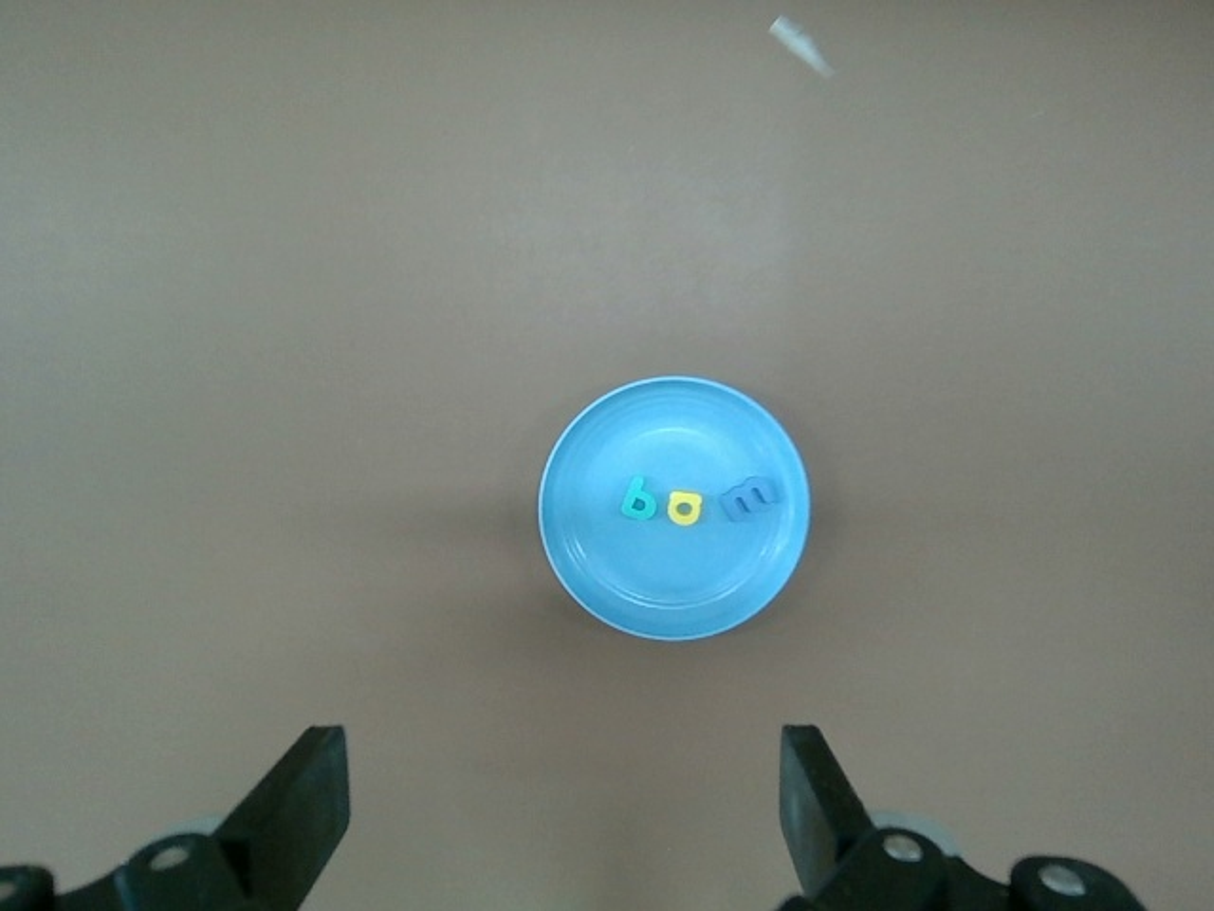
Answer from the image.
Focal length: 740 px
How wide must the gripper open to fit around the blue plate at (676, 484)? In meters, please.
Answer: roughly 0.196 meters
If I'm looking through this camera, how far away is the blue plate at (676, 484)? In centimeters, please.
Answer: Close to 55.2 centimeters.
